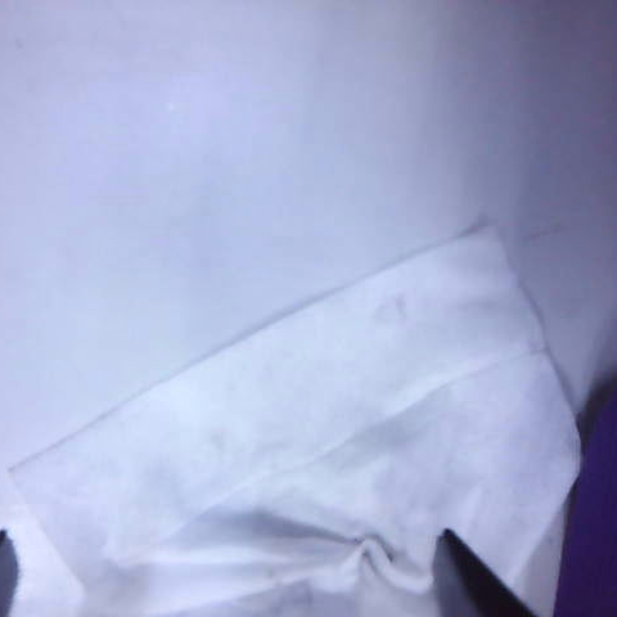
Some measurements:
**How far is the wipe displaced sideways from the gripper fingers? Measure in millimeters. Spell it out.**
Right fourteen millimetres

